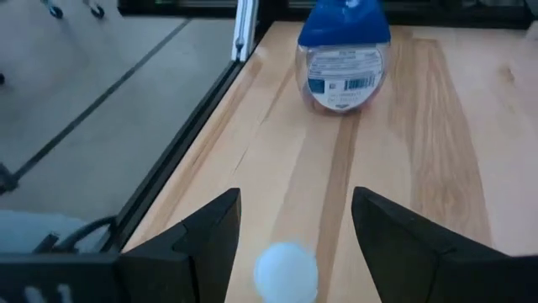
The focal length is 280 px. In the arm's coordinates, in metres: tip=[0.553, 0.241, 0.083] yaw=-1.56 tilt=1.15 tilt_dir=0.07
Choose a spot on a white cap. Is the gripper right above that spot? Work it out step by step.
White cap: pixel (286, 269)
Spot straight below the gripper: (307, 277)
Error right in the picture: about -0.007 m
Error up in the picture: about -0.019 m, ignoring height (the point only appears above the landing spot because of the viewpoint)
Picture right, in the arm's axes = (cos(yaw), sin(yaw)) = (cos(-1.56), sin(-1.56)) = (0.011, -1.000)
Picture up, in the arm's axes = (-sin(yaw), cos(yaw)) = (1.000, 0.011)
Move = error right * picture right + error up * picture up = -0.007 * (0.011, -1.000) + (-0.019) * (1.000, 0.011) = (-0.019, 0.007) m
New position = tip + move = (0.553, 0.241) + (-0.019, 0.007) = (0.534, 0.248) m
Length of the move = sqrt((-0.019)^2 + 0.007^2) = 0.02025 m
Lined up (within 0.02 m)? 0.02025 >= 0.02, so no
